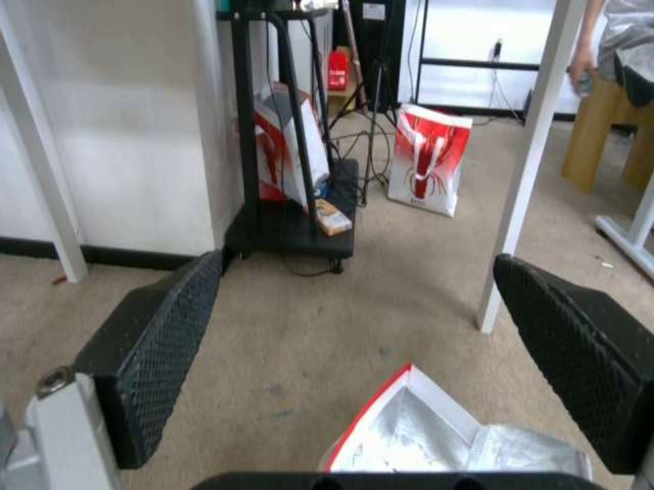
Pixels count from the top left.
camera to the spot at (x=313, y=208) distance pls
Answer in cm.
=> 105.4
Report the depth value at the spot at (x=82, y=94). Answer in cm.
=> 85.3
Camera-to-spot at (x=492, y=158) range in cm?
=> 194.2
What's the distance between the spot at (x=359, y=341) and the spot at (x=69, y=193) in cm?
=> 90.3
